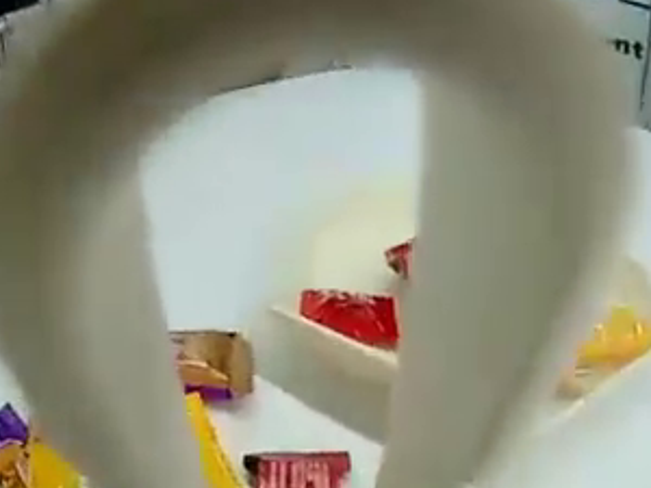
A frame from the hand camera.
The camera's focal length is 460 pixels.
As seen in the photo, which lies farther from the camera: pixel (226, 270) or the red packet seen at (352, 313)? pixel (226, 270)
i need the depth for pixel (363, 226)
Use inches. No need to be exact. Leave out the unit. 12
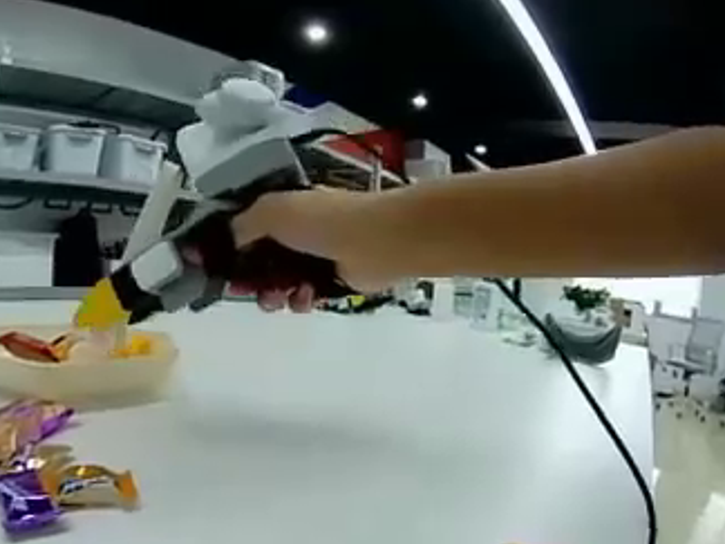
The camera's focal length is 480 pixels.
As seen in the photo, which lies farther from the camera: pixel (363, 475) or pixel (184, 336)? pixel (184, 336)
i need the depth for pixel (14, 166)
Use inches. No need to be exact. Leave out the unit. 73
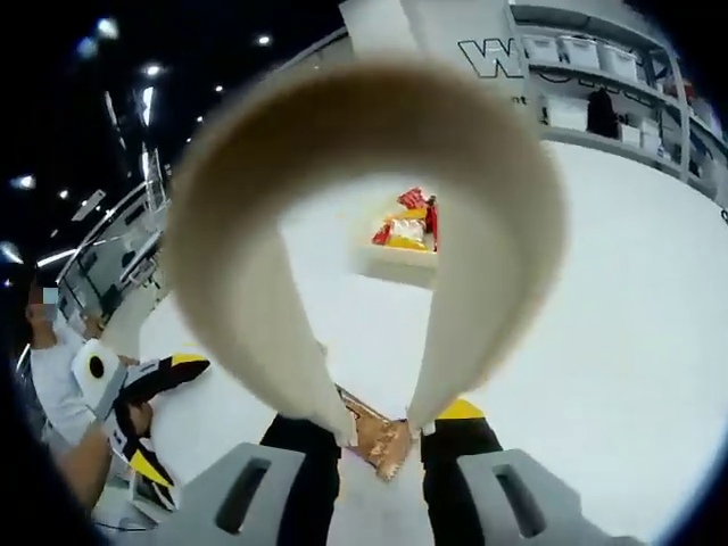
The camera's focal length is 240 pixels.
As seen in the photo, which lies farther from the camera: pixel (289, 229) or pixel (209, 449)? pixel (289, 229)
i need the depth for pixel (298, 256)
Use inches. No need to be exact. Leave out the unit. 13
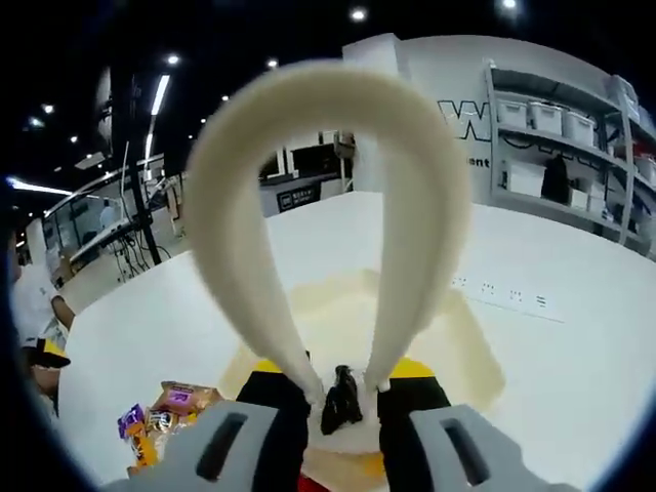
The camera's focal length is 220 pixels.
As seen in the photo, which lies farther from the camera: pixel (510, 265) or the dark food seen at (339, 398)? pixel (510, 265)
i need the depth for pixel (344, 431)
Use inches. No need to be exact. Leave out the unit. 4
